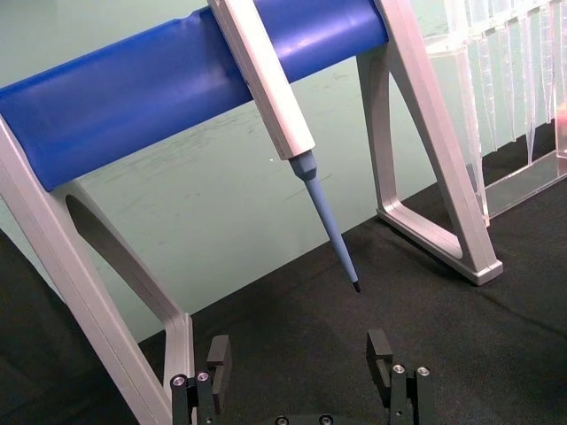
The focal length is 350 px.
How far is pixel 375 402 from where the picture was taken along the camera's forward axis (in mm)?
244

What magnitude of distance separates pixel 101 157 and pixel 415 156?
28.65 inches

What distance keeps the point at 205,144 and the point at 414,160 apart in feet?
1.577

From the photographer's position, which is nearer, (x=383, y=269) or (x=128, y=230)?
(x=383, y=269)

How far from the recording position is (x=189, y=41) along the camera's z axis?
0.228m

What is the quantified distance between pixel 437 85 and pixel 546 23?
0.179 meters

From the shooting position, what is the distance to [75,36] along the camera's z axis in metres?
0.544

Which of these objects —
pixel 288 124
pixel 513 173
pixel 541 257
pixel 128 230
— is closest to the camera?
pixel 288 124

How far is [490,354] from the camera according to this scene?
0.240 m

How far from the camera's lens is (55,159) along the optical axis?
0.229 m

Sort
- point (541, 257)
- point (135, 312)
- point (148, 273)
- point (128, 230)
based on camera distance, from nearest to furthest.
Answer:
point (541, 257) < point (148, 273) < point (128, 230) < point (135, 312)

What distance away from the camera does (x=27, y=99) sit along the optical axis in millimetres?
222

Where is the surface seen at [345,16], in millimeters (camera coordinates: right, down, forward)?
(43, -136, 247)

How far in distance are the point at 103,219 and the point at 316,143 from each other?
509 mm

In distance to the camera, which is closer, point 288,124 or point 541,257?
point 288,124

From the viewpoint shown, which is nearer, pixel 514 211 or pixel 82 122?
pixel 82 122

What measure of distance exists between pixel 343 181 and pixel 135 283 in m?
0.536

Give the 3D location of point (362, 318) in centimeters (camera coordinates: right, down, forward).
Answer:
(7.0, 10.0, 31.3)

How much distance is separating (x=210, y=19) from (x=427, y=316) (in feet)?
0.910

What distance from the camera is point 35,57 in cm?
53.6

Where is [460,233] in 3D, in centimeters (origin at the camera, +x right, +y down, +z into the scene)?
(14.5, 2.1, 28.7)

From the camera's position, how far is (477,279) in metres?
0.291

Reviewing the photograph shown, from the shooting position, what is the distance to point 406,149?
79.9 cm
